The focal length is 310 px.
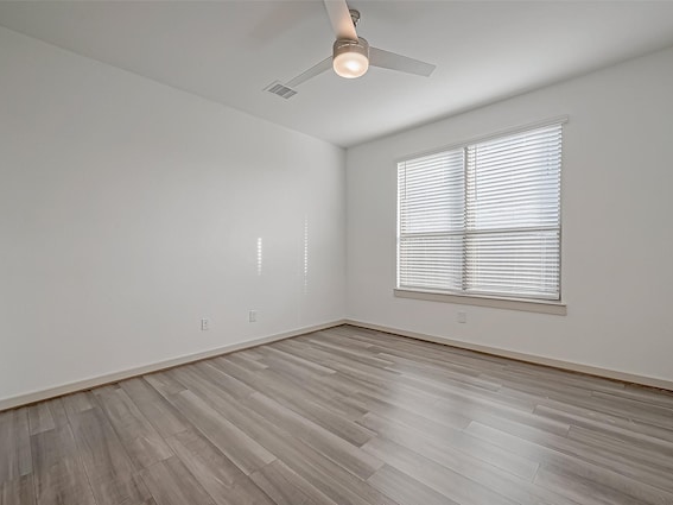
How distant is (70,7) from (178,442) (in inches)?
113

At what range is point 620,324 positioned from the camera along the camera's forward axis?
266cm

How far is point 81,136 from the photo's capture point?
2598 mm

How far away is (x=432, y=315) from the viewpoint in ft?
12.8

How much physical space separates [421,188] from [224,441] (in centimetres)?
347

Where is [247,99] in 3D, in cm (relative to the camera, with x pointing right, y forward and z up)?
(-95, 333, 163)

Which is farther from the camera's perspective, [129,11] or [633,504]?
[129,11]

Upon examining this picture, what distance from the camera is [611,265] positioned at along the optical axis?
8.84 feet

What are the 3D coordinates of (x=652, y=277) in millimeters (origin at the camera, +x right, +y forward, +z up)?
(2584, 2525, -204)

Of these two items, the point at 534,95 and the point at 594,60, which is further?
the point at 534,95

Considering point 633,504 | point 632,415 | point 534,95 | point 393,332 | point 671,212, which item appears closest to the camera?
point 633,504

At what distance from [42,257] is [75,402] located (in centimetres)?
113

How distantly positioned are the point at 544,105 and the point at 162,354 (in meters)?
4.45

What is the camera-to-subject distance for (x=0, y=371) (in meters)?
2.24

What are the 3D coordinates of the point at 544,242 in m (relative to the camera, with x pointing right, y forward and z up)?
(2.07, 3.08, 0.09)

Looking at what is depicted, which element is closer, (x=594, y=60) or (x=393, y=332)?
(x=594, y=60)

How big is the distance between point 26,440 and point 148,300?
1257 millimetres

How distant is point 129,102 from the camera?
9.35 ft

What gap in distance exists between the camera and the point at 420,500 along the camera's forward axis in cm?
138

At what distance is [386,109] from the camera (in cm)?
356

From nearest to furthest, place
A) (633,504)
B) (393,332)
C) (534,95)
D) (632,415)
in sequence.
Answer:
(633,504) → (632,415) → (534,95) → (393,332)

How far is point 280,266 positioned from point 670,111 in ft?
13.0

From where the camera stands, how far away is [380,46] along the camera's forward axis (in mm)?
2493
